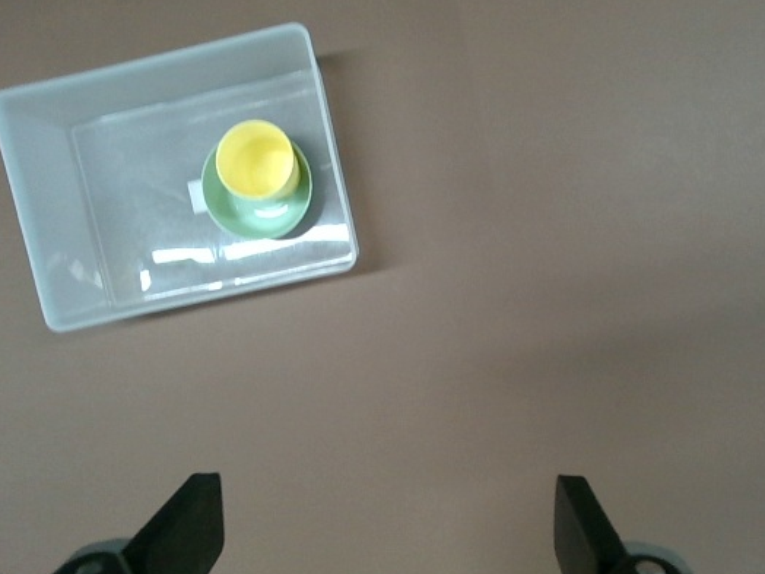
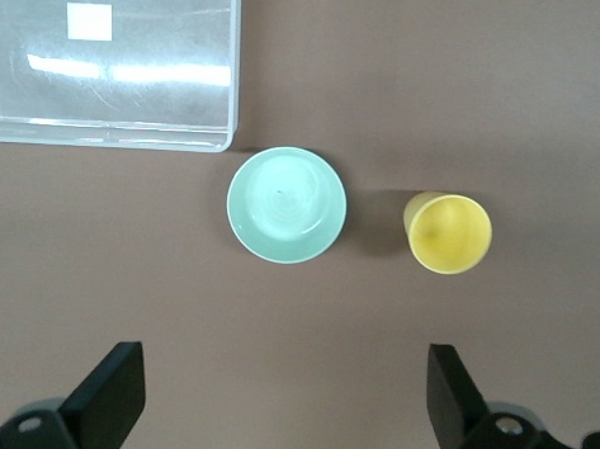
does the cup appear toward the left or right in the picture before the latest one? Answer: Left
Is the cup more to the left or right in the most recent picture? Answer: Right
